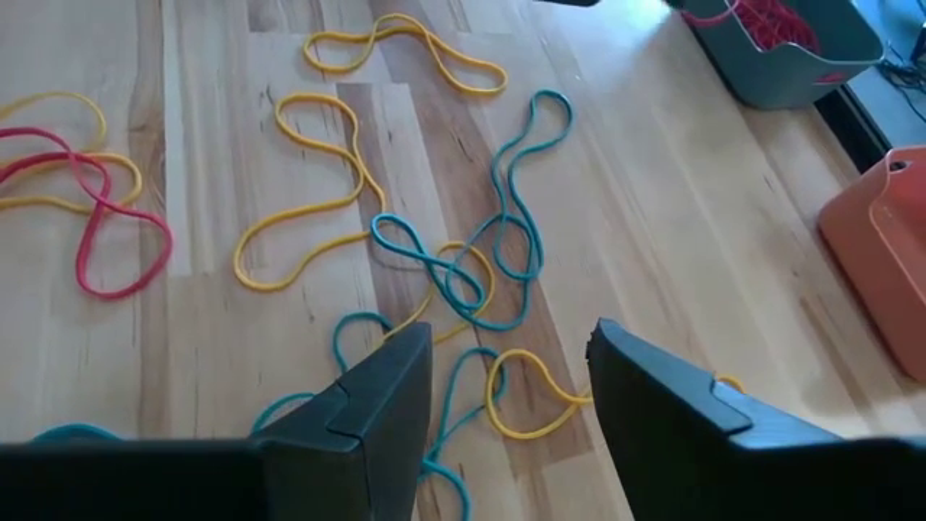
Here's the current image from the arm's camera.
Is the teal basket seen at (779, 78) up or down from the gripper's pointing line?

up

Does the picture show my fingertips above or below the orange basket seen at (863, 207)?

below

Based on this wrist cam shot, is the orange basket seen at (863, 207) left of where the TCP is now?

no

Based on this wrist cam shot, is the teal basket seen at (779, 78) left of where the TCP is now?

no

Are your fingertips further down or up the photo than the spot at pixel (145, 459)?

up

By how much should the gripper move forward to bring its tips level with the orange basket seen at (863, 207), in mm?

around 198 millimetres

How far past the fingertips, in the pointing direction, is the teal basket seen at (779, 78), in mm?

around 278 millimetres

